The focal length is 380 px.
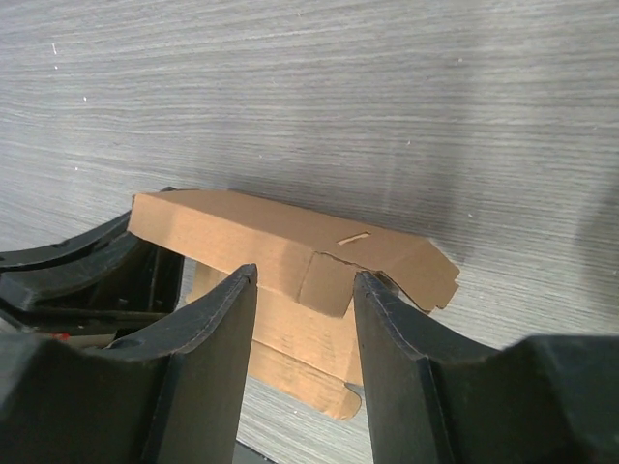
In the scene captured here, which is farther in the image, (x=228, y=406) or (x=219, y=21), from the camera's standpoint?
(x=219, y=21)

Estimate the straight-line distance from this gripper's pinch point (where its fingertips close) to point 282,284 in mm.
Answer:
21

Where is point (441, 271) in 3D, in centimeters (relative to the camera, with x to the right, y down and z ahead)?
(6.6, 2.0, 19.0)

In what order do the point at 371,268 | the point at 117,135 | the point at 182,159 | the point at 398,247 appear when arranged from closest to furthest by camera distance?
the point at 371,268, the point at 398,247, the point at 182,159, the point at 117,135

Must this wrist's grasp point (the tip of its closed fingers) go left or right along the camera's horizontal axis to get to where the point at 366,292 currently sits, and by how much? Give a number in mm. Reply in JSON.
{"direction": "right", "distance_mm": 20}

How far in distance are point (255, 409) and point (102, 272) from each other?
0.188m

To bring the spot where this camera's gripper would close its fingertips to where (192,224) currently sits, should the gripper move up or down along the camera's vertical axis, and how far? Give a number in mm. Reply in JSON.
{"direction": "up", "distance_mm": 22}

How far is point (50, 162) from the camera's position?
412mm

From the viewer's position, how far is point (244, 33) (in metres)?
0.259

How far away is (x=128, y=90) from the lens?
1.079ft

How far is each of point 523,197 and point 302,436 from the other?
23.6 centimetres

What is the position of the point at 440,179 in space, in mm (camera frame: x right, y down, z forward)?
(72, -29, 211)

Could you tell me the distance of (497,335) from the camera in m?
0.210

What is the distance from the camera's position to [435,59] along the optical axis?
0.202 meters

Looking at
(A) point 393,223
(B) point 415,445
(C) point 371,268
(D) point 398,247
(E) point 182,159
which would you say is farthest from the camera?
(E) point 182,159

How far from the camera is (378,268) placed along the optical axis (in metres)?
0.153

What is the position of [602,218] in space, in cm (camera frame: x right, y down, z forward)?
(13.8, -0.6, 17.7)

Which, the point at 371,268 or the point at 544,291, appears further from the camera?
the point at 544,291

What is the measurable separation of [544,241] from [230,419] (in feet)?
0.563

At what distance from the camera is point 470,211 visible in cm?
20.6

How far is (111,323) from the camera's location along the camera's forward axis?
0.195 m

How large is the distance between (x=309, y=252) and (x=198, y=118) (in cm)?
18.4

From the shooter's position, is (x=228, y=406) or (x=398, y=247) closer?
(x=228, y=406)

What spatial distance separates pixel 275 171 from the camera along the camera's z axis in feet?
0.873

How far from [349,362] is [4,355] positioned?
0.793ft

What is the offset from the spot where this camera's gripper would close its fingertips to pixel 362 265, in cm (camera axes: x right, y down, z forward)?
(2.3, -0.4, 0.3)

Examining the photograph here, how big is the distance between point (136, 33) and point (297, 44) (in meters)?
0.160
